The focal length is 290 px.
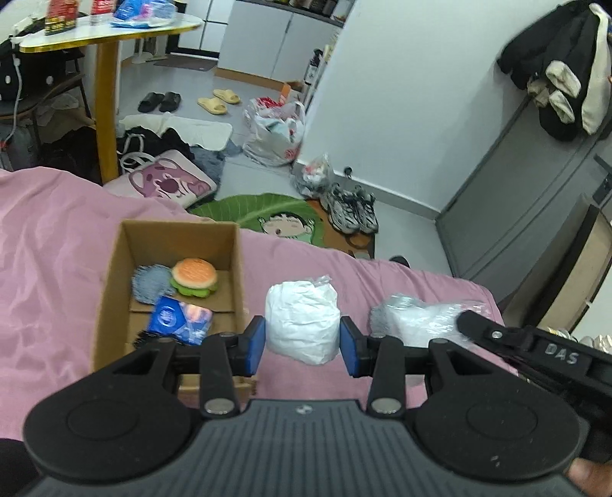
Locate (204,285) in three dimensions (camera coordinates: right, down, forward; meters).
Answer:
(-0.112, 0.034, 0.312)

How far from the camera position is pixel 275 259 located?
1.331 ft

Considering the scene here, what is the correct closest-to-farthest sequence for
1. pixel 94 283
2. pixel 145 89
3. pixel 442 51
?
pixel 94 283, pixel 442 51, pixel 145 89

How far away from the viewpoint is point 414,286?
18.22 inches

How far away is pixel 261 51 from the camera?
1.702 m

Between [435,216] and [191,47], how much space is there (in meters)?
2.511

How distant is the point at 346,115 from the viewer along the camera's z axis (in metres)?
1.100

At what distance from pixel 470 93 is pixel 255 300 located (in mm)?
1219

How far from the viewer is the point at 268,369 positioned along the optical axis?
0.307 m

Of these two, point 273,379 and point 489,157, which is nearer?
point 273,379

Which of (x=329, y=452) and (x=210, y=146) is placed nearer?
(x=329, y=452)

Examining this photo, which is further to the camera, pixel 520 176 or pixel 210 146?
pixel 210 146

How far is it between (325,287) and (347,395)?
0.755 ft

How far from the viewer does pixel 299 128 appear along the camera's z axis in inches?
46.18

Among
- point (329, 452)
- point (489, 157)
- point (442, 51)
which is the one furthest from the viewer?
point (489, 157)

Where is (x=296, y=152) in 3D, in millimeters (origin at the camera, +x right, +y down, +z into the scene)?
(-29, -470, 1238)

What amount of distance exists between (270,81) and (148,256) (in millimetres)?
2069

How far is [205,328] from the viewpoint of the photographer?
283mm

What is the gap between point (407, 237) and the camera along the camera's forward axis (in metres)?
1.295

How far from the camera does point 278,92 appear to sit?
189.3cm

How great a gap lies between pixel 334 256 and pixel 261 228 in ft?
1.999

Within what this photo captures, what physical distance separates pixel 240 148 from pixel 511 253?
1.292 metres

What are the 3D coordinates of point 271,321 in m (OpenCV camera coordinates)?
(-0.015, 0.032, 0.136)
